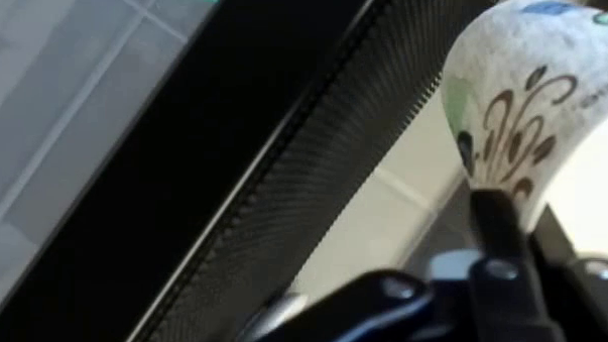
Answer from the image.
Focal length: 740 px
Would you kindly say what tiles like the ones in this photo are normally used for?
Tiles are normally used to cover floors or walls with a hard, easily cleaned surface.
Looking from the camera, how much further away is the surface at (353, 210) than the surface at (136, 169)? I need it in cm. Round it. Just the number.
32
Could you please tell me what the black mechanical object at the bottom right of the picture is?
It is a gripper, with its dark jointed parts in view.
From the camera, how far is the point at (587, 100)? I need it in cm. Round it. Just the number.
15
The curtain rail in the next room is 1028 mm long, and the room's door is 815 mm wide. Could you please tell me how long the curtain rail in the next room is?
The curtain rail in the next room is 1028 mm long.
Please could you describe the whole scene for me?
A wide black bar with a ribbed strip beside it runs diagonally across the view, with pale tiles on either side. At the right is a rounded whitish item decorated with brown swirls and touches of green and blue, just above a dark gripper. The picture is tilted and somewhat blurry.
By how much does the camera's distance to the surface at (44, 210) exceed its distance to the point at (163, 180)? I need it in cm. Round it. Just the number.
39
